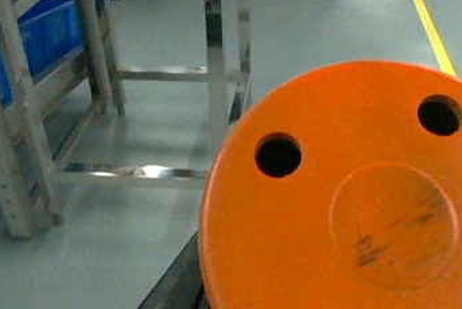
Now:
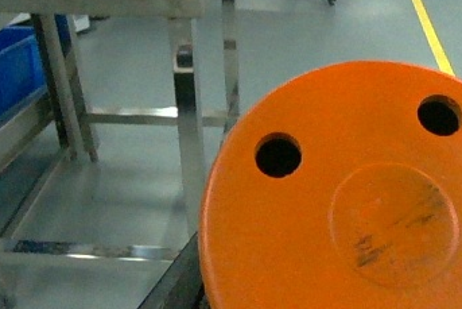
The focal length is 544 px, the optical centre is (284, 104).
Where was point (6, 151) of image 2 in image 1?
[50, 97]
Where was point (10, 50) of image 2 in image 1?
[52, 12]
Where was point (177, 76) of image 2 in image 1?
[209, 17]
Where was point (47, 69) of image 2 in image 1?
[84, 30]
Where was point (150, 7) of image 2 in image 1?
out of view
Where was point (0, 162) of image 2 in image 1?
[47, 106]
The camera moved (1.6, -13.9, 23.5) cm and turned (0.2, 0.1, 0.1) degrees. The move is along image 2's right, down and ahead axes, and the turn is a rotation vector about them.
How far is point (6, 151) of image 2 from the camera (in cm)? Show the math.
In image 1: (50, 97)
Lens distortion: small
Corrected for the turn = (50, 97) rotated by (-0.2, -0.1, -0.1) degrees = (49, 99)
Disparity in y = 99 - 151 = -52 px
Pixels from centre = 99 - 104 = -5 px
Depth = (focal length * move down - pixels from centre * move ahead) / disparity = (544 * (-13.9) - (-5) * 23.5) / (-52) = (-7561.6 - (-117.5)) / (-52) = -7444.1 / (-52) = 143.2 cm
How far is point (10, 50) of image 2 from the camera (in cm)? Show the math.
In image 1: (52, 12)
Lens distortion: small
Corrected for the turn = (52, 12) rotated by (-0.2, -0.1, -0.1) degrees = (51, 14)
Disparity in x = 51 - 10 = 41 px
Pixels from centre = 51 - 284 = -233 px
Depth = (focal length * move right - pixels from centre * move ahead) / disparity = (544 * 1.6 - (-233) * 23.5) / 41 = (870.4 - (-5475.5)) / 41 = 6345.9 / 41 = 154.8 cm
